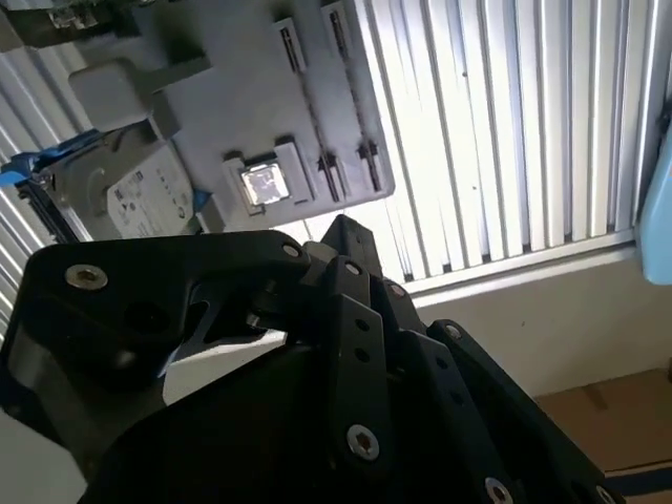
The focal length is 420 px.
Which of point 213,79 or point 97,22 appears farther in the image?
point 213,79

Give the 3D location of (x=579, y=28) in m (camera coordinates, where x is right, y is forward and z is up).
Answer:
(0.184, 0.310, 0.168)

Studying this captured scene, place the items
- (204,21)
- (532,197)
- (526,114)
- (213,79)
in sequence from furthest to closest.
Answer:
(532,197) > (526,114) > (213,79) > (204,21)

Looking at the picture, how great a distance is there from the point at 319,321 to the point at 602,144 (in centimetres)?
36.6

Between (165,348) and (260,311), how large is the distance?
0.039 meters

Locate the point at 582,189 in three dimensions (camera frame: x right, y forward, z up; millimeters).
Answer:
(226, 376, 57)

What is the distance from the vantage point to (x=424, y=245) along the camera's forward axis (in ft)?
1.335

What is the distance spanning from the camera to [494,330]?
474 millimetres

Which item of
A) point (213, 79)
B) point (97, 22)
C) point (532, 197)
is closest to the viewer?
point (97, 22)

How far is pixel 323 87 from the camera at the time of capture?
323 millimetres

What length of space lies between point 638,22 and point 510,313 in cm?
28.6

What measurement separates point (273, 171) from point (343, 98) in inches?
3.24

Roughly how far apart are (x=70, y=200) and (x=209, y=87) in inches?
5.87

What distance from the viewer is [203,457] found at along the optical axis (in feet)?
0.189

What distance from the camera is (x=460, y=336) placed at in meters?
0.115

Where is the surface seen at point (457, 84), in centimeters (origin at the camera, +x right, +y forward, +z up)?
(9.8, 33.0, 13.4)

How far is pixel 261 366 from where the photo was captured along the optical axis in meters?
0.077

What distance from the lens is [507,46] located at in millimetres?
316

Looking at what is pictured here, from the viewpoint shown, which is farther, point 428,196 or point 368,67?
point 428,196

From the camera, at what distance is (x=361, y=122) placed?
336 mm

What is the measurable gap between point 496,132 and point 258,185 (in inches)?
8.13

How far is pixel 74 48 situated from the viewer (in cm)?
31.7

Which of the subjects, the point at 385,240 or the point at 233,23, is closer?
the point at 233,23
